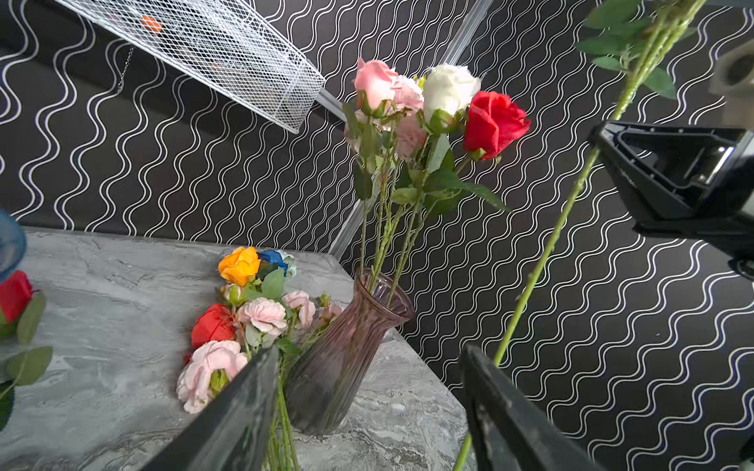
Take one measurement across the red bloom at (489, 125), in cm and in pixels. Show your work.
Real span ~ 4.9 cm
Edges: (469, 107), (509, 143)
Apparent span = sqrt((509 - 469)**2 + (143 - 107)**2) = 54 px
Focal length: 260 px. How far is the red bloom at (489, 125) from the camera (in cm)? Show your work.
Distance = focal length * real span / apparent span = 260 * 4.9 / 54 = 23.6 cm
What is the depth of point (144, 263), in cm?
44.5
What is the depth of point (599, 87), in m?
0.591
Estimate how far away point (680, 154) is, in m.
0.202
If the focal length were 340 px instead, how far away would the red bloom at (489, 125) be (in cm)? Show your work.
Distance = focal length * real span / apparent span = 340 * 4.9 / 54 = 30.9 cm
